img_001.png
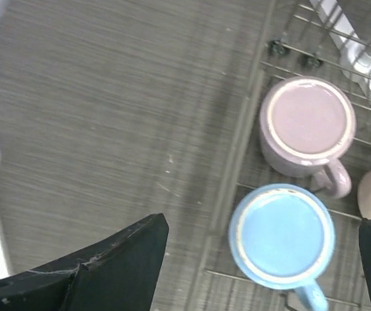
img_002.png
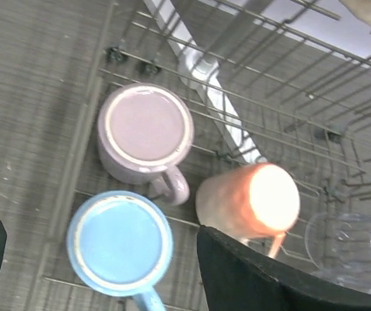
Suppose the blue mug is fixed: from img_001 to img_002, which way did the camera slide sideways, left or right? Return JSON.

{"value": "right"}

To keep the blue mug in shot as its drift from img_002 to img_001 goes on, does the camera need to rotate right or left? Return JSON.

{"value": "right"}

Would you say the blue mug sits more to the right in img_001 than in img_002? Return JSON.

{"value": "yes"}

